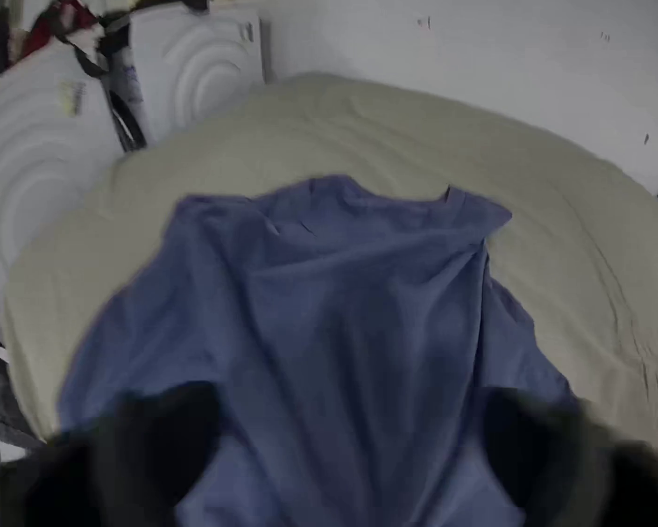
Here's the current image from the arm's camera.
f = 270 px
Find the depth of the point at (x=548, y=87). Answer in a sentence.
The point at (x=548, y=87) sits about 558 mm away.
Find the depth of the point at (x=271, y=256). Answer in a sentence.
The point at (x=271, y=256) sits about 214 mm away.
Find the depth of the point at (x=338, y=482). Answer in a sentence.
The point at (x=338, y=482) sits about 110 mm away.
